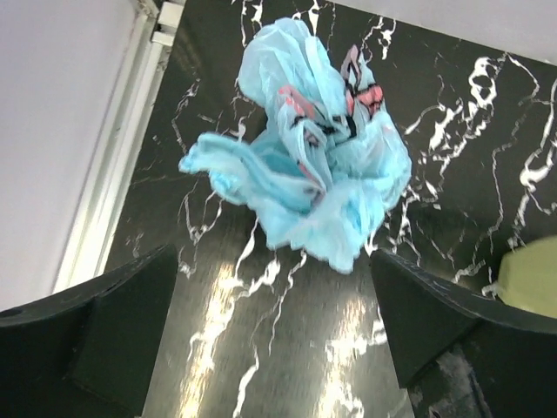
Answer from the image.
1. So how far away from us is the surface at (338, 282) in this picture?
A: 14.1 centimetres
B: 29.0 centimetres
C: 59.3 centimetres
B
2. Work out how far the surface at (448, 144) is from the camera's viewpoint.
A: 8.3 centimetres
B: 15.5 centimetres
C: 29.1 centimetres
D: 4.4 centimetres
C
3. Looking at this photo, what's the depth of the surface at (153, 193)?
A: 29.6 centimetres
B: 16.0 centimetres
A
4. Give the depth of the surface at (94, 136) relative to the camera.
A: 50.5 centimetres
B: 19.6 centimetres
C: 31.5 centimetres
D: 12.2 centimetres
C
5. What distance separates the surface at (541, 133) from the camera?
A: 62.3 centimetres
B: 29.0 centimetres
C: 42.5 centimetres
B
